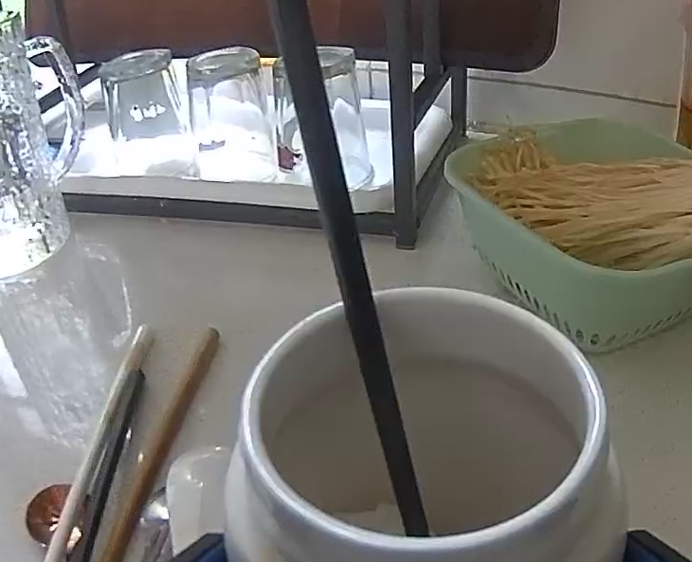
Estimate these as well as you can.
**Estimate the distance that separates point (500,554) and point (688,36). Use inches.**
14.7 in

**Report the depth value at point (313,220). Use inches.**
16.1 in

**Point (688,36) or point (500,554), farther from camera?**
point (688,36)

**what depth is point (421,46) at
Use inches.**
15.9 in

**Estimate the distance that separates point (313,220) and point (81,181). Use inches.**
7.2 in

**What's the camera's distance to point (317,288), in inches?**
14.6 in

